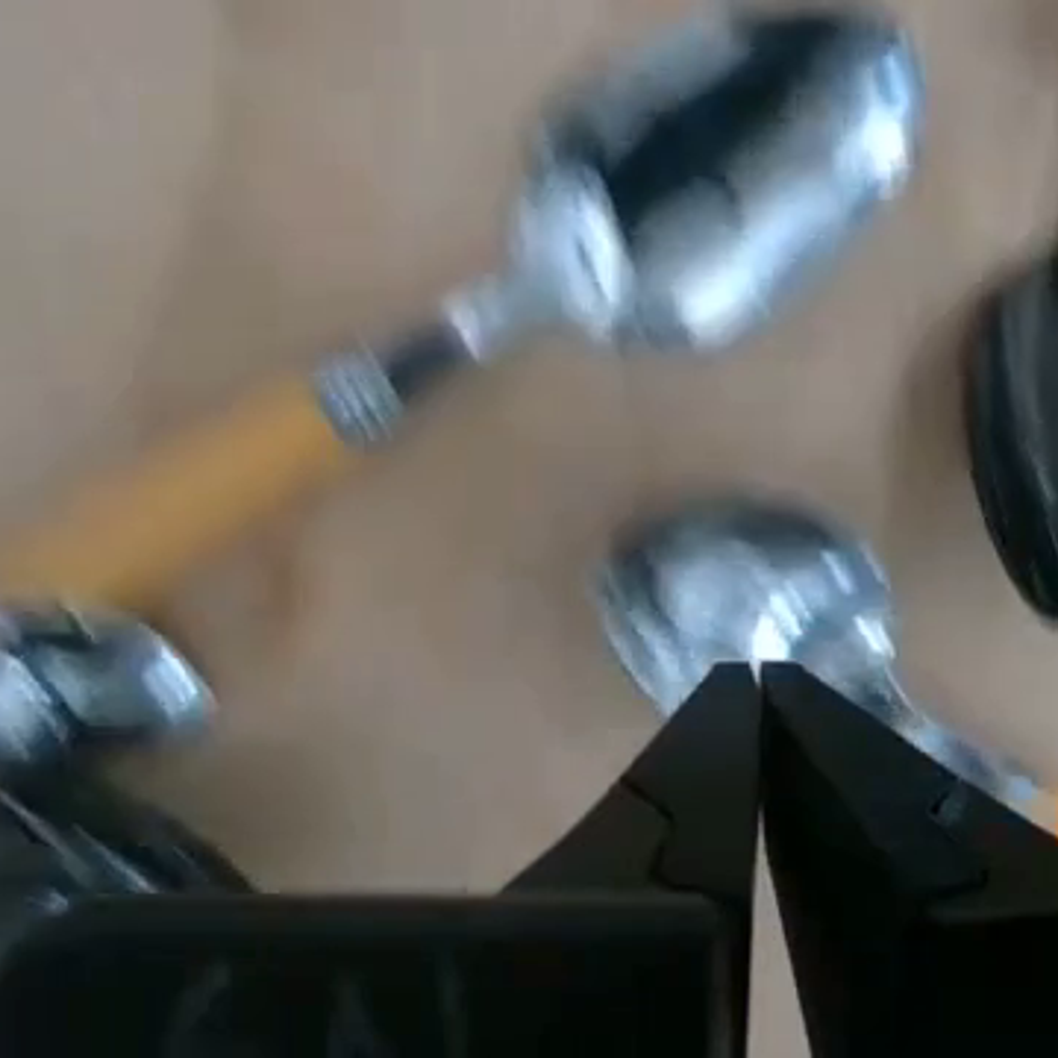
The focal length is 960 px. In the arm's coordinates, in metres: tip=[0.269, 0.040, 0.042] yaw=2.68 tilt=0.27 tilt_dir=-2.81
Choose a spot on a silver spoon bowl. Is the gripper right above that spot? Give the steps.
Silver spoon bowl: pixel (727, 601)
Spot straight below the gripper: (694, 625)
Offset right in the picture ≈ 0.005 m
Offset up in the picture ≈ 0.004 m
Picture right, in the arm's axes = (cos(yaw), sin(yaw)) = (cos(2.68), sin(2.68)) = (-0.895, 0.445)
Picture up, in the arm's axes = (-sin(yaw), cos(yaw)) = (-0.445, -0.895)
Move = offset right * picture right + offset up * picture up = 0.005 * (-0.895, 0.445) + 0.004 * (-0.445, -0.895) = (-0.006, -0.001) m
Goal = tip + move = (0.269, 0.040) + (-0.006, -0.001) = (0.263, 0.039) m
Length of the move = sqrt((-0.006)^2 + (-0.001)^2) = 0.006 m
Lined up (within 0.02 m)? 0.006 < 0.02, so yes
